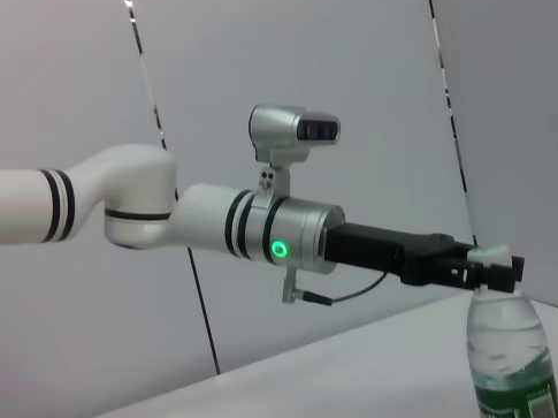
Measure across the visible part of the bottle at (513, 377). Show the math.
True size ≈ 5.7 cm
Edge pixels: (474, 385), (552, 370)
Size in pixels = sqrt((552 - 474)^2 + (385 - 370)^2) = 79 px
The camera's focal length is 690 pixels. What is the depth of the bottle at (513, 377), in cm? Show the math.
Distance from the camera = focal length * true size / size in pixels = 690 * 5.7 / 79 = 49.8 cm
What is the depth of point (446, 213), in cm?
102.5
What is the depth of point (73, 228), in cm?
56.4
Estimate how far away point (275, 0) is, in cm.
91.6
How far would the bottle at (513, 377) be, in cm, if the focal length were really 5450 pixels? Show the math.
Distance from the camera = focal length * true size / size in pixels = 5450 * 5.7 / 79 = 393.2 cm
